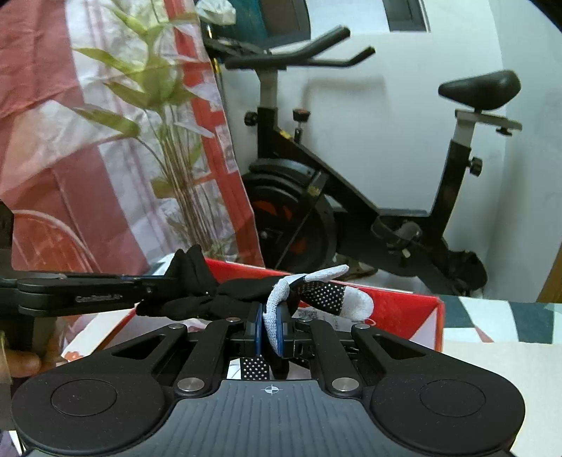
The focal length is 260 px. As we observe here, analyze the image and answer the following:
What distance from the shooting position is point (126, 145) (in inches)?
18.42

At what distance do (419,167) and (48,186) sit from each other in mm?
1093

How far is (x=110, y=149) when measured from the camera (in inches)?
17.18

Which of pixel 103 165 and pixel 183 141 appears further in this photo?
pixel 183 141

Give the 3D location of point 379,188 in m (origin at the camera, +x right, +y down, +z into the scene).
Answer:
(0.441, -0.228, 0.966)

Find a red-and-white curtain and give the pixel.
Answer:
[52,140]

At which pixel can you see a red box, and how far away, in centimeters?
[400, 309], 21.6 centimeters

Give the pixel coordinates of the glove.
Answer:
[277, 302]

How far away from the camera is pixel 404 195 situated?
3.031 feet

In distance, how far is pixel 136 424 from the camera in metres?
0.039

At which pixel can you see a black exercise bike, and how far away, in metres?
(316, 210), 0.835 metres

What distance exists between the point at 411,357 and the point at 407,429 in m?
0.033

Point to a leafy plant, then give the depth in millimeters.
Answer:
(168,140), 556 millimeters

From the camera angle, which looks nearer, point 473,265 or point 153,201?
point 153,201

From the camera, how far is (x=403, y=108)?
29.57 inches

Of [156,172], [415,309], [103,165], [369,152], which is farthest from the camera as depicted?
[369,152]

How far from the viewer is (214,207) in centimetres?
71.9

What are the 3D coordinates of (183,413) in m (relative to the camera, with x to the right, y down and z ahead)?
(-0.018, 0.036, 0.046)

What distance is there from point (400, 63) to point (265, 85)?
492 mm

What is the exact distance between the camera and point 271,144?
2.619 feet

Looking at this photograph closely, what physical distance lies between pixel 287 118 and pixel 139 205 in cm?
67.1

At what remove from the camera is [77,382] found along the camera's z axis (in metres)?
0.046
